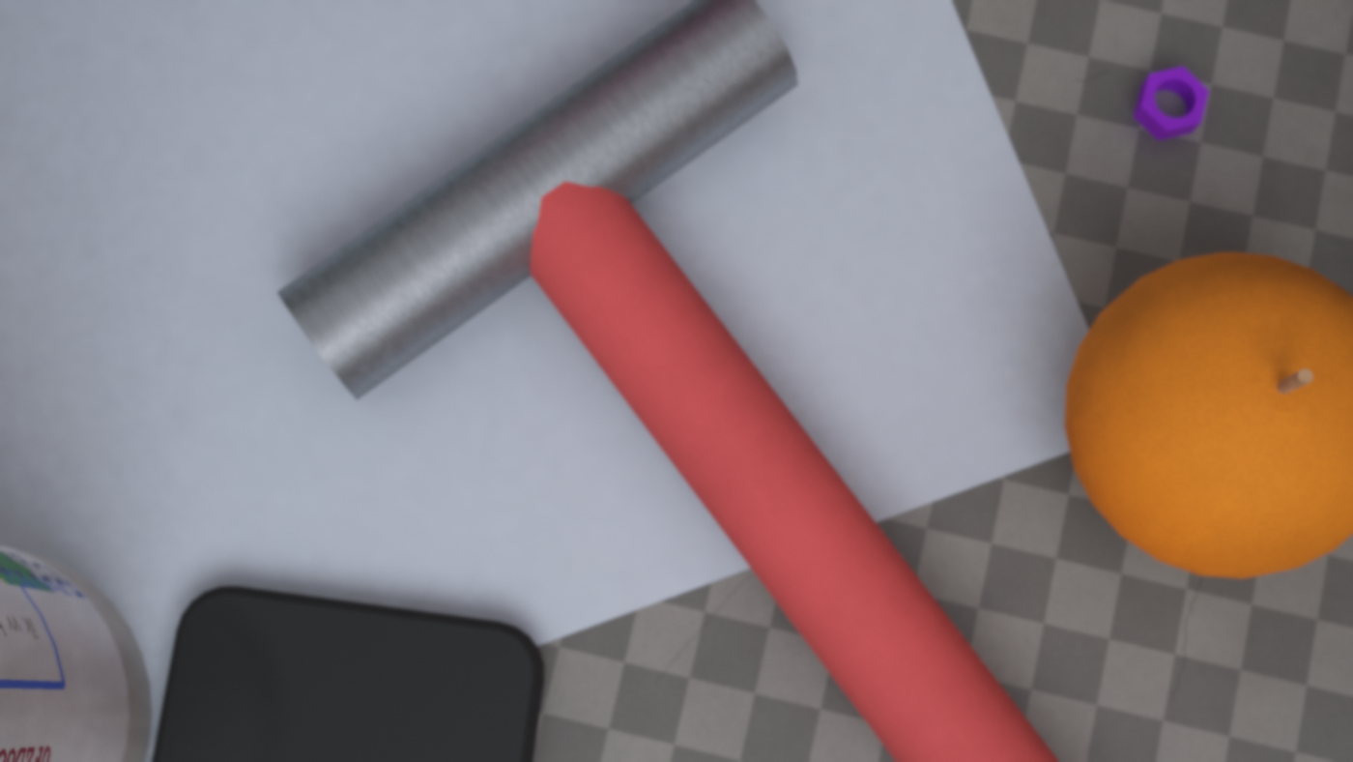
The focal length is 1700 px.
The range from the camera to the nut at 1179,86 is 35.8 cm.
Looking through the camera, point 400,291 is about 32.6 cm away.
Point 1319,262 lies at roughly 35.5 cm from the camera.
